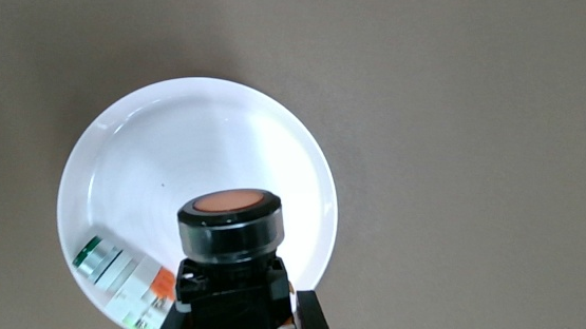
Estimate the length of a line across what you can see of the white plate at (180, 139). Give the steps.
Actual size ≈ 18.1 cm
Edges: (57, 203), (330, 174)
Size in pixels = √((330 - 57)² + (203 - 174)²) = 275 px
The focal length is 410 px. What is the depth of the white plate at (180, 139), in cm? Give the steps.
Distance = focal length × actual size / size in pixels = 410 × 18.1 / 275 = 27.0 cm
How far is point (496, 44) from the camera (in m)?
0.290
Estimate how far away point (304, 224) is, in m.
0.288
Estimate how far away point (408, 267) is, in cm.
30.6
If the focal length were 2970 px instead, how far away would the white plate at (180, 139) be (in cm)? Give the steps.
Distance = focal length × actual size / size in pixels = 2970 × 18.1 / 275 = 195.5 cm
